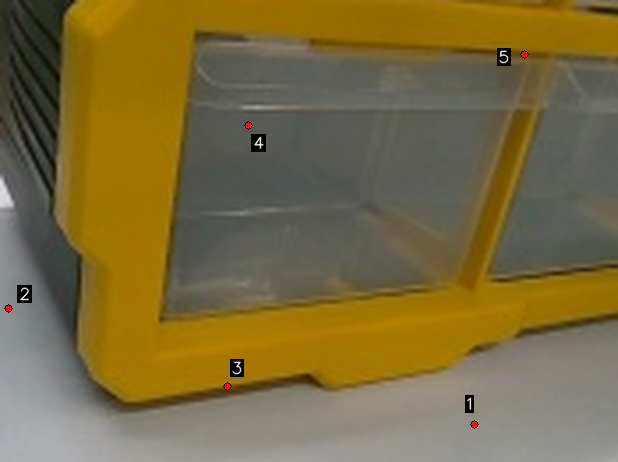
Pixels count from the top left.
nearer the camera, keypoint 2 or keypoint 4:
Keypoint 4
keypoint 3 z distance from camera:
22cm
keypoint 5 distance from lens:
23cm
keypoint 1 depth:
24cm
